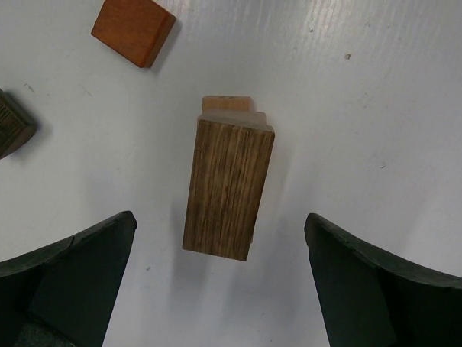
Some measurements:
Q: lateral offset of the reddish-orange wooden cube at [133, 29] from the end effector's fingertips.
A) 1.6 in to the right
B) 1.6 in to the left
B
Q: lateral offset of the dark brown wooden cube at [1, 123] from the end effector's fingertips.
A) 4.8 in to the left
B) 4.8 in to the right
A
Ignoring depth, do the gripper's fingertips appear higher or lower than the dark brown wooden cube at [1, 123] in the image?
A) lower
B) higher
A
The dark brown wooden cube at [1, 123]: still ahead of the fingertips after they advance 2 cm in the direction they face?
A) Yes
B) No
A
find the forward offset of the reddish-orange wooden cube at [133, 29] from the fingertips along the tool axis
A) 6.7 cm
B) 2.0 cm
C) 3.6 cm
A
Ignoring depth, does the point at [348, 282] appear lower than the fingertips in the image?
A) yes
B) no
A
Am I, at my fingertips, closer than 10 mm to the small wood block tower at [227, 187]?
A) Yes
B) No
B
